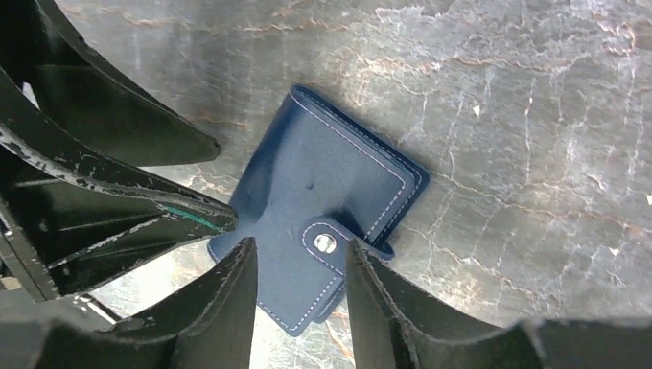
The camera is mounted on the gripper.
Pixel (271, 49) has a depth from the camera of 0.207 m.
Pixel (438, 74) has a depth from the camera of 0.181 m.
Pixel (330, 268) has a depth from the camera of 0.197 m.
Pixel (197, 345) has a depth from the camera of 0.064 m.
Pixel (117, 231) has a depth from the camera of 0.159 m.
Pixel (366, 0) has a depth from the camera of 0.186 m.
